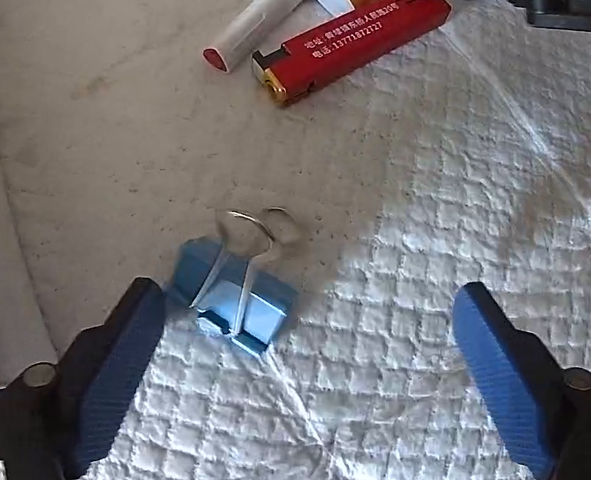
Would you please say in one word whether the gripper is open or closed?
Open
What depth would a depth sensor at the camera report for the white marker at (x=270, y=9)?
around 0.143 meters
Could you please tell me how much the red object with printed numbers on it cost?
The photo can't show that.
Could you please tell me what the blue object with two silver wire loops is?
A binder clip.
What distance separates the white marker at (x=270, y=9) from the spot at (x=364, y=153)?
around 0.062 meters
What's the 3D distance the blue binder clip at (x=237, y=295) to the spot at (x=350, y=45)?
around 0.087 meters
